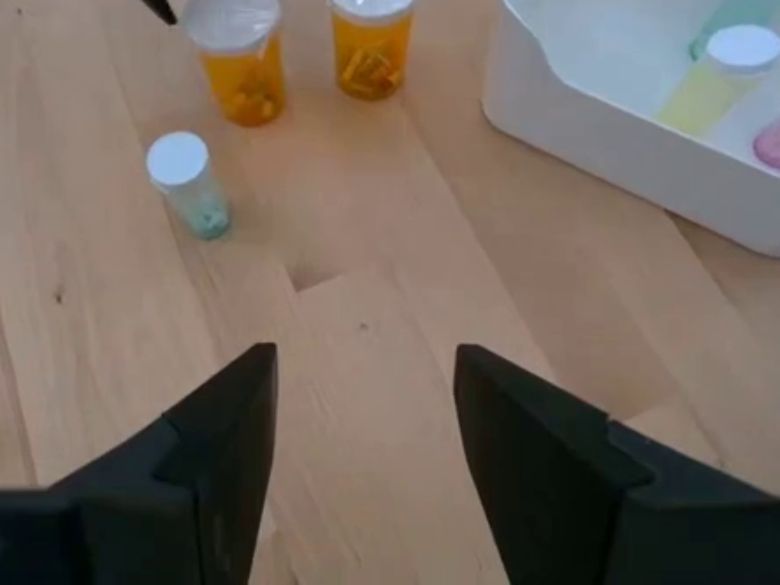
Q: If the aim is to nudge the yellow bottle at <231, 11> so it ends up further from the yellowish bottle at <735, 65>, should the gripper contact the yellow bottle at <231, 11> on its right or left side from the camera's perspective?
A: right
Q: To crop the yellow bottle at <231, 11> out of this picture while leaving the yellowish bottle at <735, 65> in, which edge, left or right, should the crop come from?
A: left
